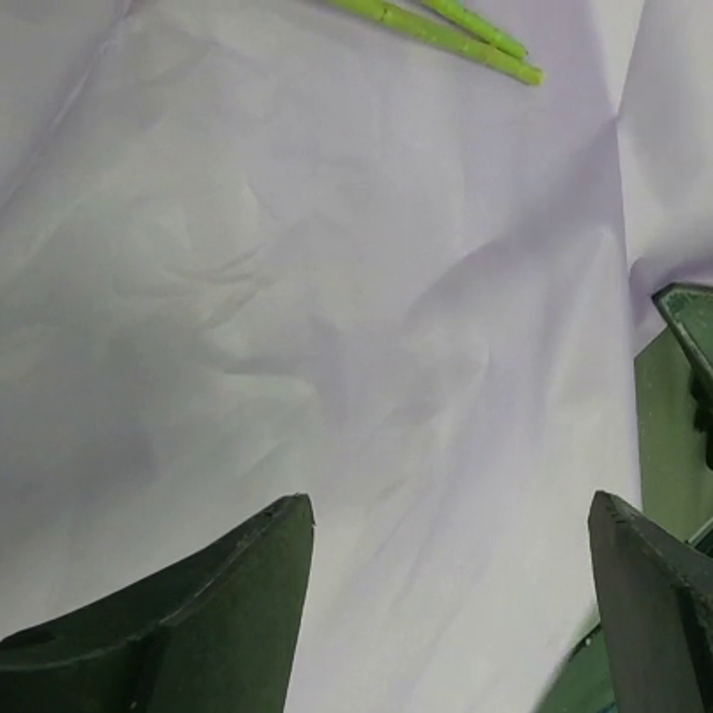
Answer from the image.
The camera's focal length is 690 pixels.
Along the approach axis only, how far from the fingertips to the paper @ (x=217, y=256)? Tell me briefly. Roughly 5.2 cm ahead of the tips.
Sideways move to line up with the paper @ (x=217, y=256), please. Tell me briefly. Something like 5.5 cm to the left.
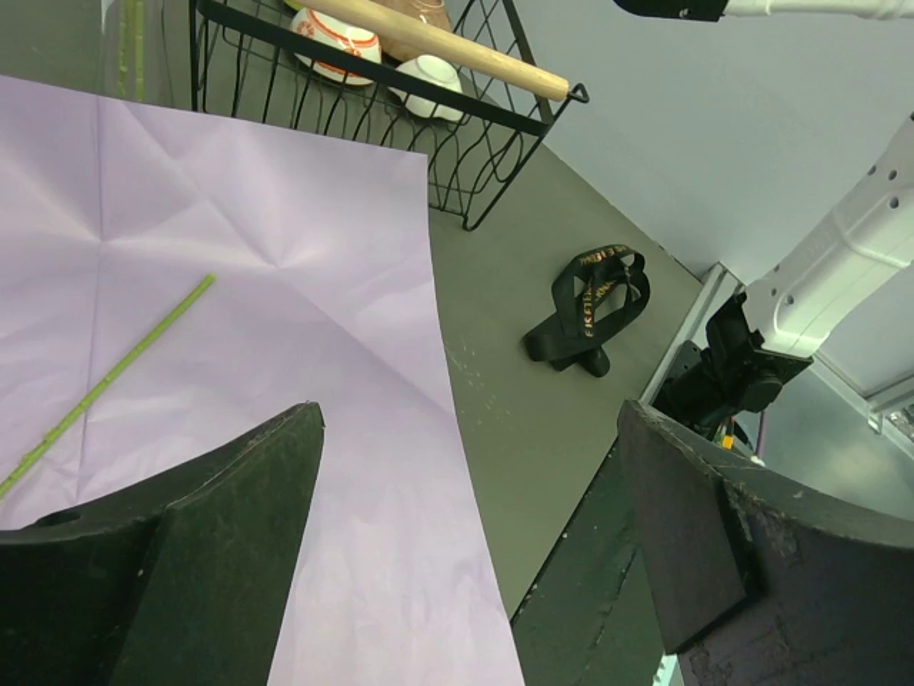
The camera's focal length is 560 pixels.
Along the approach axis only, how far from the fingertips to the black ribbon @ (x=569, y=336)? Tell me briefly. Roughly 30.2 cm ahead of the tips.
Sideways move to line up with the green stem @ (x=36, y=453), please. Tell me briefly. Something like 25.7 cm to the left.
